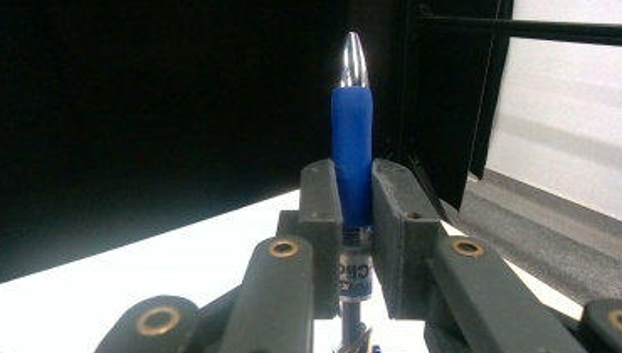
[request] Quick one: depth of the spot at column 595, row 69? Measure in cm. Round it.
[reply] 125cm
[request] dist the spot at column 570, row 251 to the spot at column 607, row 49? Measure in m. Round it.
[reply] 0.74m
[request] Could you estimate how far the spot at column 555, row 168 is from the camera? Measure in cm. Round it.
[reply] 147cm
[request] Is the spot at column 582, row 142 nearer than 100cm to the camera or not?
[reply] no
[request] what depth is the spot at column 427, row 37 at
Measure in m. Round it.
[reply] 1.19m
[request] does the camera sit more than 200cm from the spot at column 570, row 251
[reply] no
